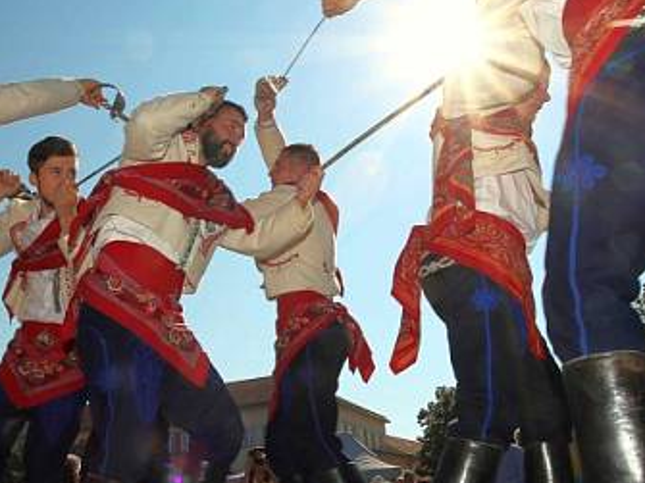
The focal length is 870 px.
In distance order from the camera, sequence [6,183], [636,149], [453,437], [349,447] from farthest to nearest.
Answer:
[349,447] → [6,183] → [453,437] → [636,149]

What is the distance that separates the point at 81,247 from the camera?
157 inches

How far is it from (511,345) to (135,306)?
1528 mm

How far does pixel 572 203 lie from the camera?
7.14 ft

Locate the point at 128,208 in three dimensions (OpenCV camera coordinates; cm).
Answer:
(-84, -14, 374)

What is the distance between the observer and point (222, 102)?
13.4 feet

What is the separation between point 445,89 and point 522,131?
0.35 metres

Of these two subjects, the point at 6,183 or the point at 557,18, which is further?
the point at 6,183

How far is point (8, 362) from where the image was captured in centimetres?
444

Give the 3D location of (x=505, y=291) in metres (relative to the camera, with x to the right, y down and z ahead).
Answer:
(0.66, 0.18, 3.14)

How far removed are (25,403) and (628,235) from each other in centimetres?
321

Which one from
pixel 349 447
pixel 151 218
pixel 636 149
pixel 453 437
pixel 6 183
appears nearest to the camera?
pixel 636 149

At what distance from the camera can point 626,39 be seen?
2173 mm

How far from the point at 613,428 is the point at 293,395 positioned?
8.10ft

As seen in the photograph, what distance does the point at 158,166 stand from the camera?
12.4 ft

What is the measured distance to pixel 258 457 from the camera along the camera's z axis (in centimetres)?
915

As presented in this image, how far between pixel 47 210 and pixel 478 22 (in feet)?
9.96

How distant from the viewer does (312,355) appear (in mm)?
4388

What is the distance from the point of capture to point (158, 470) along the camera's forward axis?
4776 mm

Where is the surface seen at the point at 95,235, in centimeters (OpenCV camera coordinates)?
(-100, -2, 379)

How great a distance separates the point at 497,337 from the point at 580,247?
1064 mm

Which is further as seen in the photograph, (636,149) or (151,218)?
(151,218)

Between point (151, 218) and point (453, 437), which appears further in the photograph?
point (151, 218)
